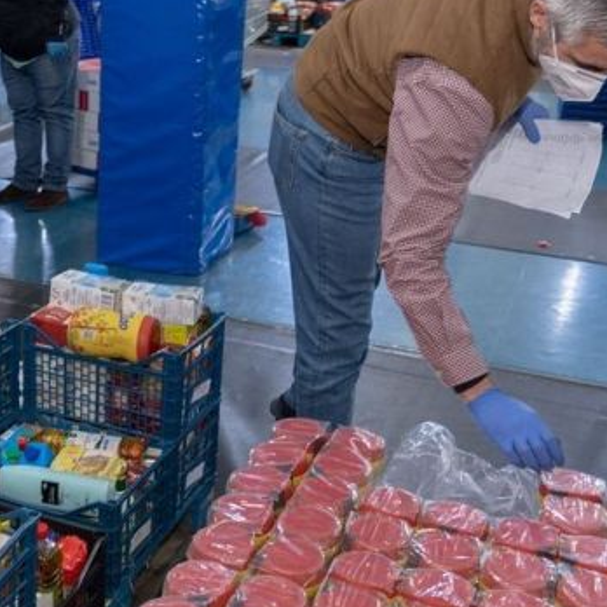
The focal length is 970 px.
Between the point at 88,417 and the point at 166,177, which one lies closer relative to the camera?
the point at 88,417

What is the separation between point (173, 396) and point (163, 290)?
32 cm

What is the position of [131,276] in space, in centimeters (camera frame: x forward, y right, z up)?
(441, -78, 12)

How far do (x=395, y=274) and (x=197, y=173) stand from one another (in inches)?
102

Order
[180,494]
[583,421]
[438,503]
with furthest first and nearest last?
1. [583,421]
2. [180,494]
3. [438,503]

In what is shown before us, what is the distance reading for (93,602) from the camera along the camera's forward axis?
2.09 meters

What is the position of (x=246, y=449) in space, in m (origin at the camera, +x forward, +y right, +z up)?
(2.99, -0.17, -0.45)

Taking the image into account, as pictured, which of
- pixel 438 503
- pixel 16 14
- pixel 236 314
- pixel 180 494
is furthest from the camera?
pixel 16 14

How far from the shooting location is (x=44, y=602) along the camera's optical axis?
1.91 meters

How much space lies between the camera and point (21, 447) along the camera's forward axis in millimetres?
2297

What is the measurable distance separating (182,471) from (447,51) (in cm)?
126

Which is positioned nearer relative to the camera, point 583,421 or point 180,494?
point 180,494

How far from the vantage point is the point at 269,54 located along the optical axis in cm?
1124

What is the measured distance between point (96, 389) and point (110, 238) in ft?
6.96

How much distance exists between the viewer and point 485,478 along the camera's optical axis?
2222 mm

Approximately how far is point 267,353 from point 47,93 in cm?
222

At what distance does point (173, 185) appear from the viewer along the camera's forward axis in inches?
168

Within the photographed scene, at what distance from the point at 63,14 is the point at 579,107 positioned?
4404mm

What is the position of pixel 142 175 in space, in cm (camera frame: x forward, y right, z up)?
(428, -71, 56)

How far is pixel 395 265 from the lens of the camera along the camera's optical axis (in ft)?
5.72

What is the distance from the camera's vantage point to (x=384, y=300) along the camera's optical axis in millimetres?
4262

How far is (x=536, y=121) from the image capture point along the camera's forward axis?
2.17 metres

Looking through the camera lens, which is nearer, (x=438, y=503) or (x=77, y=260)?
(x=438, y=503)
